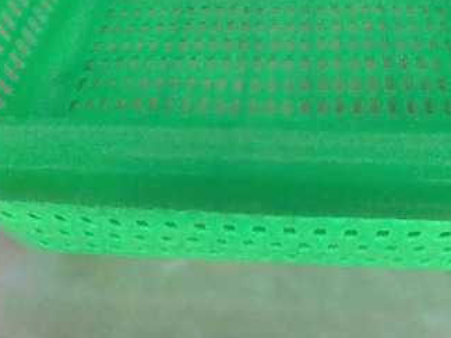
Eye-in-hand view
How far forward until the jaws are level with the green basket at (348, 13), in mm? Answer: 171 millimetres
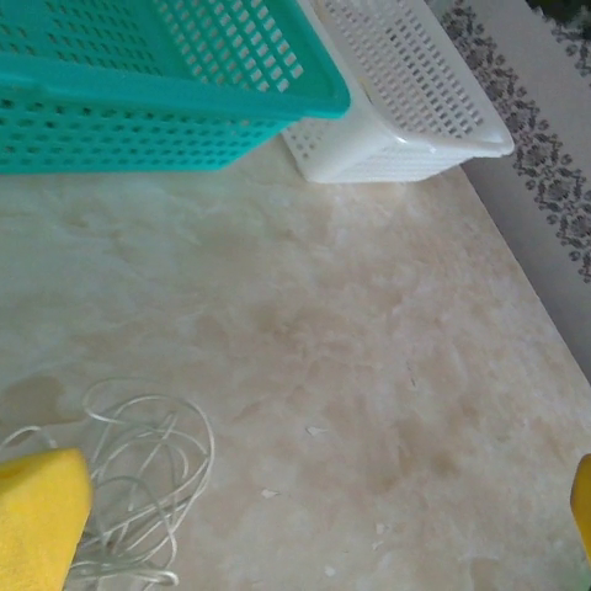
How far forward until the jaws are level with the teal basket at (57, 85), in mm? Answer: 120 millimetres
